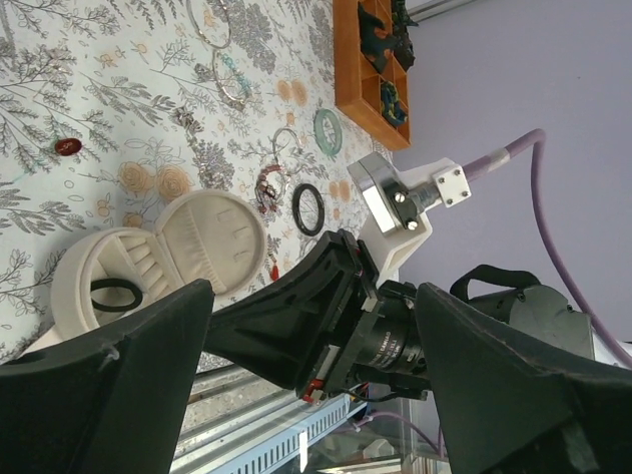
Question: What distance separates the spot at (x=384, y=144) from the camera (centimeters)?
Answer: Approximately 85.6 cm.

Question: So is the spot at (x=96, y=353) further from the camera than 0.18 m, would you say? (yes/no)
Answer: no

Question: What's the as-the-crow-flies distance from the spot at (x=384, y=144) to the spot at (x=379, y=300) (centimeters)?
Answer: The distance is about 69.0 cm.

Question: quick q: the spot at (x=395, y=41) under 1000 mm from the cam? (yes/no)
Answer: yes

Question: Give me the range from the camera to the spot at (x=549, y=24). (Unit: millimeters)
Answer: Close to 805 mm.

